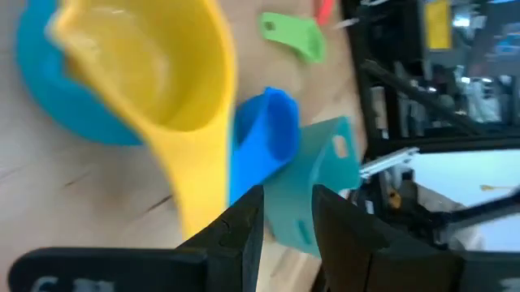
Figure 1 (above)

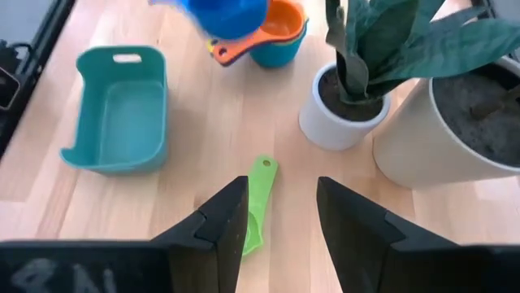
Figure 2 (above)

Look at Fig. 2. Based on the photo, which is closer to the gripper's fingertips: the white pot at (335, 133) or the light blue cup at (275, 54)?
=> The white pot.
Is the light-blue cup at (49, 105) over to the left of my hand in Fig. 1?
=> Yes.
